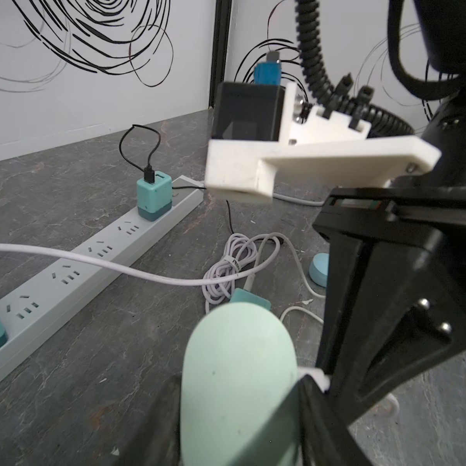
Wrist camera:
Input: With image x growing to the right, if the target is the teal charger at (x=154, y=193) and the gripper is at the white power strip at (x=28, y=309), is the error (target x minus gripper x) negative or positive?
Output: Positive
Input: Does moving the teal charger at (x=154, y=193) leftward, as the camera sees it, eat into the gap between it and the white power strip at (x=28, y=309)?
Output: Yes
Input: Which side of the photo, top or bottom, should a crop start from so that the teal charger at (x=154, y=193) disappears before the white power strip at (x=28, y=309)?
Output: Top
